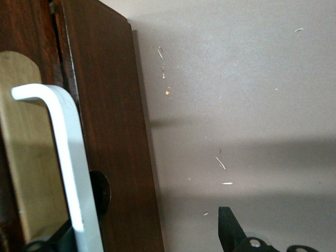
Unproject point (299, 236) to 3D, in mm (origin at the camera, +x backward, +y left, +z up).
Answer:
(-219, -135, -114)

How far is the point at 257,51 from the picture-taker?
212 mm

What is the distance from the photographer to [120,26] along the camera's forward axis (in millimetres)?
230

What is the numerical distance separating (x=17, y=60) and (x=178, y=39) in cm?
16.0

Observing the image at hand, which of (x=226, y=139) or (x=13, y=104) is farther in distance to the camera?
(x=226, y=139)

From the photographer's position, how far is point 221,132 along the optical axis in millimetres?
235

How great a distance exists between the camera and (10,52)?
123mm

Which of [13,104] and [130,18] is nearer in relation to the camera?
[13,104]

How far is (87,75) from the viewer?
172 millimetres

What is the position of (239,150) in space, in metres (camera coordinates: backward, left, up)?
(-0.230, -0.076, -0.026)

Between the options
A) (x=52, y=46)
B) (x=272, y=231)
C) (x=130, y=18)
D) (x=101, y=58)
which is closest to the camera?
(x=52, y=46)

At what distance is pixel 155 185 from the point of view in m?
0.274

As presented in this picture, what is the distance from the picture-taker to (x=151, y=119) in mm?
263

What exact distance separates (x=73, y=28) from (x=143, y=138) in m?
0.130

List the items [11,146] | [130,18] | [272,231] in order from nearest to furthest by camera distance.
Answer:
[11,146] → [272,231] → [130,18]

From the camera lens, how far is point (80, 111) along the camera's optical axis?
0.525 ft

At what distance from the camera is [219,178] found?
0.796 feet

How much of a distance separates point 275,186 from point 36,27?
247 millimetres

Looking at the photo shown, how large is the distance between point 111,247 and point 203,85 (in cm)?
17.7

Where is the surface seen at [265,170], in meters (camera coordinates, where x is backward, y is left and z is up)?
(-0.223, -0.101, -0.046)

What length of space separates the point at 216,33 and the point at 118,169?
0.167 metres

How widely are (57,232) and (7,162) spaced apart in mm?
47

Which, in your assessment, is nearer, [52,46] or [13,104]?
[13,104]
